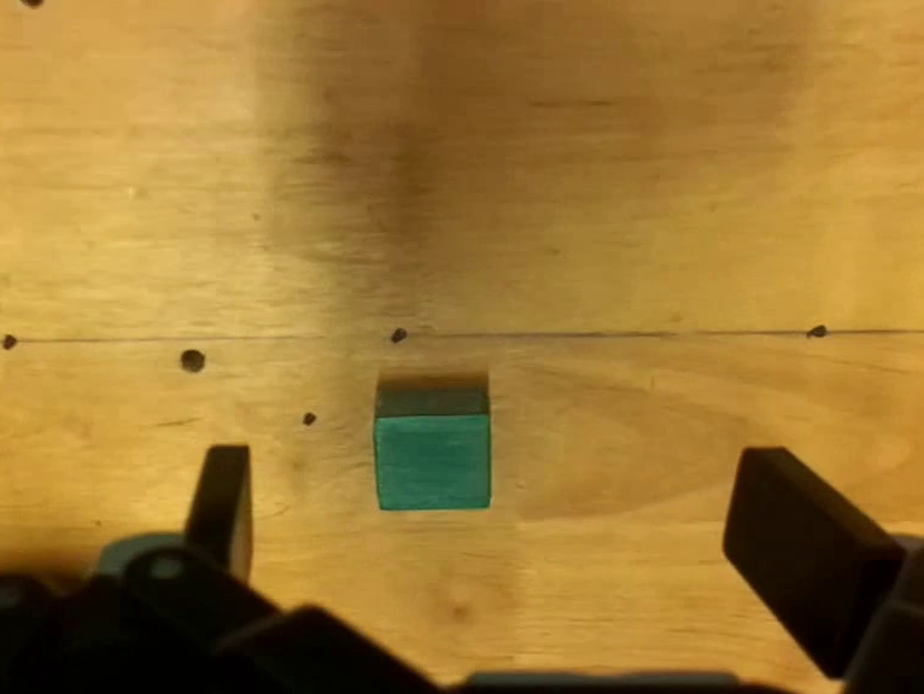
From the image, the width of the green block is estimated at 4.2 cm.
